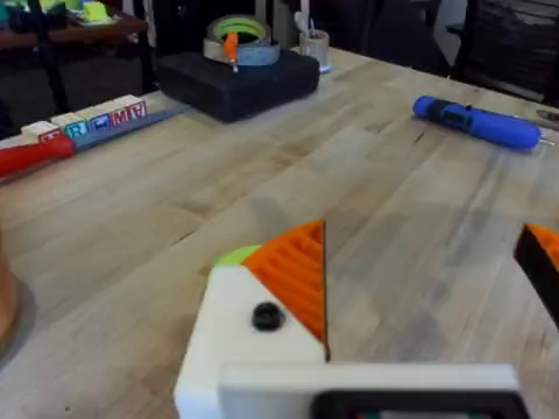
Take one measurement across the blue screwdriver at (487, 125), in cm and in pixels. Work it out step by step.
Real size ≈ 20.1 cm
Edges: (414, 108), (538, 138)
Apparent size = √((538 - 414)² + (138 - 108)²) = 128 px
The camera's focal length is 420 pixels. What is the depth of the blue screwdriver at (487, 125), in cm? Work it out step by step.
Depth = focal length · real size / apparent size = 420 · 20.1 / 128 = 66.0 cm
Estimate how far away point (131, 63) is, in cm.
302.5
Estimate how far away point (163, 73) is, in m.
0.677
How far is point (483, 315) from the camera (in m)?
0.382
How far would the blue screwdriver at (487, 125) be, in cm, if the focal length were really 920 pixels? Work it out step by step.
Depth = focal length · real size / apparent size = 920 · 20.1 / 128 = 144.5 cm
